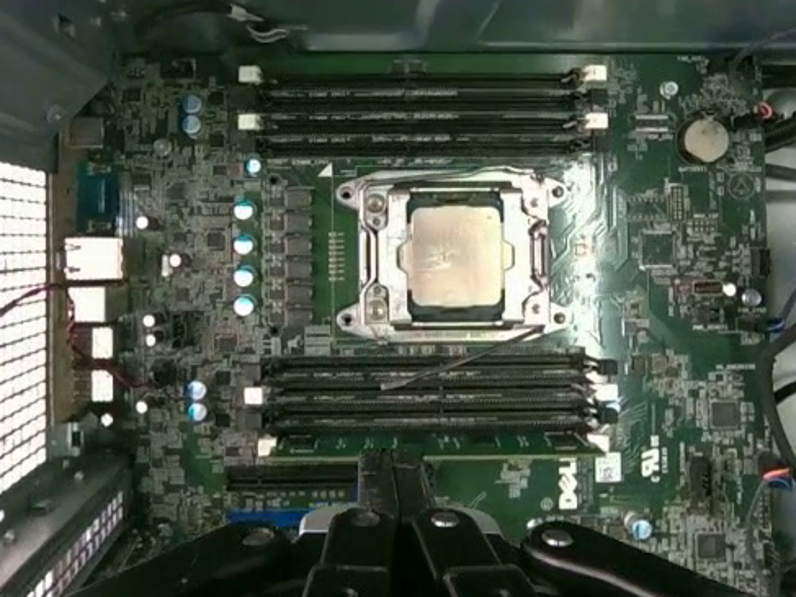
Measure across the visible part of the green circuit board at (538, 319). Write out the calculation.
Actual size: about 28.1 cm
Edge pixels: (133, 312), (764, 324)
Apparent size = sqrt((764 - 133)^2 + (324 - 312)^2) = 631 px
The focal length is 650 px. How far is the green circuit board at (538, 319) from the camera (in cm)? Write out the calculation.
Distance from the camera = focal length * actual size / apparent size = 650 * 28.1 / 631 = 28.9 cm
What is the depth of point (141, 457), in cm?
28.5
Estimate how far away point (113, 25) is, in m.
0.240
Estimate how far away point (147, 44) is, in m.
0.268
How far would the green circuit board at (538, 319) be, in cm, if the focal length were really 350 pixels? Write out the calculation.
Distance from the camera = focal length * actual size / apparent size = 350 * 28.1 / 631 = 15.6 cm
